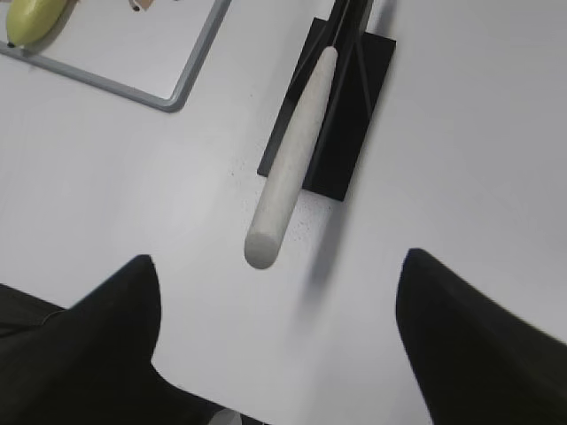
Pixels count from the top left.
Input: To crop this photo so the banana is cut out but the handle stays in, which side should be trimmed: right or left?
Output: left
Input: Placing cropped thumbnails of the handle and the banana side by side in their original left-to-right order, which would be at the right end, the handle or the banana?
Output: the handle
Input: Relative to the banana, does the handle belong to the background or the foreground of the shot?
Output: the foreground
